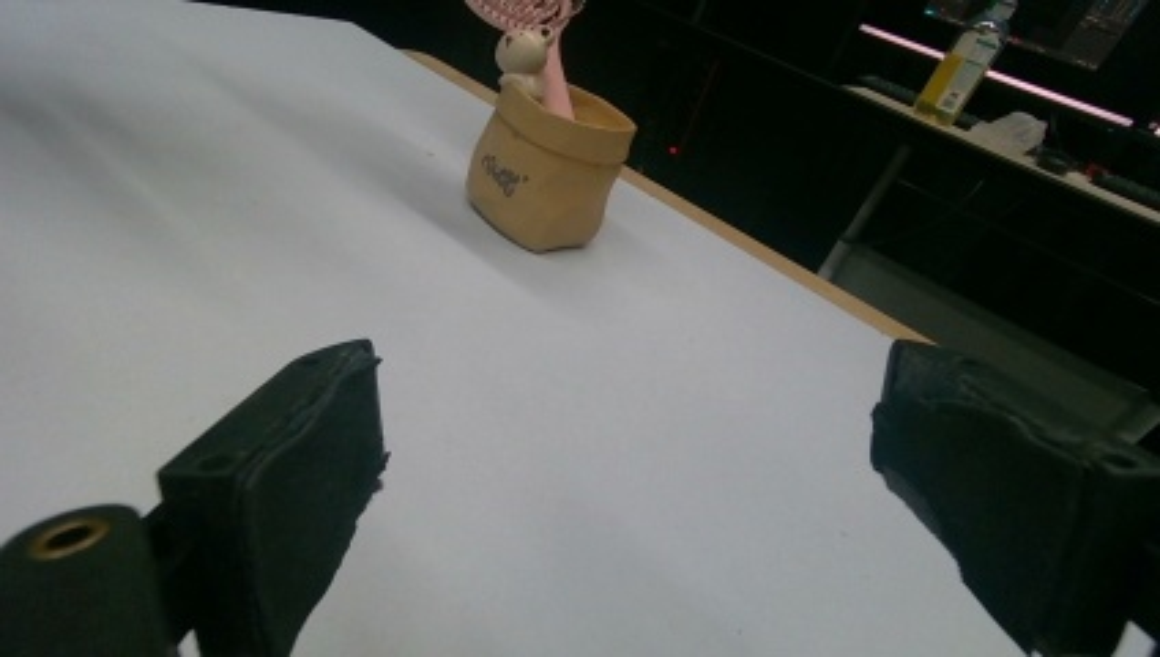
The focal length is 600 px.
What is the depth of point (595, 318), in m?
0.298
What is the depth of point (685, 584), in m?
0.185
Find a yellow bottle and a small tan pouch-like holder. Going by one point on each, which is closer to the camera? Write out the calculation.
Yellow bottle: pixel (961, 72), depth: about 109.7 cm
Small tan pouch-like holder: pixel (545, 157), depth: about 30.5 cm
Depths: 30.5 < 109.7
Closer: small tan pouch-like holder
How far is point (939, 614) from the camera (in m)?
0.208
